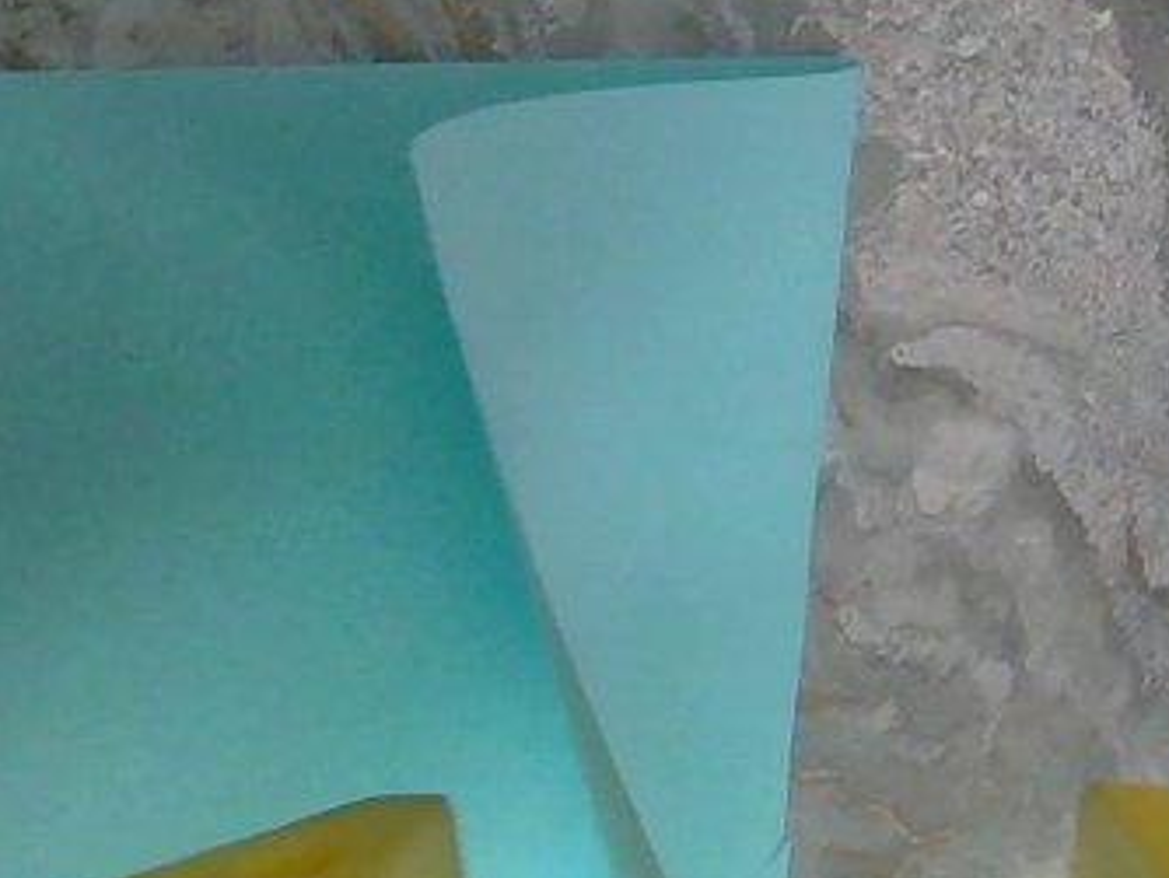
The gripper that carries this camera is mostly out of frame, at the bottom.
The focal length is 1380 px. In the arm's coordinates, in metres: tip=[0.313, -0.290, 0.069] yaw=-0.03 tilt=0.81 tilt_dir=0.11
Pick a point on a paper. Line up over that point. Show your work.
Paper: at (236, 578)
Going straight down, the gripper lands at: (366, 598)
Error right in the picture ~ -0.011 m
Error up in the picture ~ 0.007 m
Picture right, in the arm's axes = (cos(yaw), sin(yaw)) = (cos(-0.03), sin(-0.03)) = (1.000, -0.030)
Picture up, in the arm's axes = (-sin(yaw), cos(yaw)) = (0.030, 1.000)
Move = error right * picture right + error up * picture up = -0.011 * (1.000, -0.030) + 0.007 * (0.030, 1.000) = (-0.011, 0.007) m
New position = tip + move = (0.313, -0.290) + (-0.011, 0.007) = (0.302, -0.283) m
Length of the move = sqrt((-0.011)**2 + 0.007**2) = 0.013 m
Lined up before the move (within 0.02 m)? 0.013 < 0.02, so yes
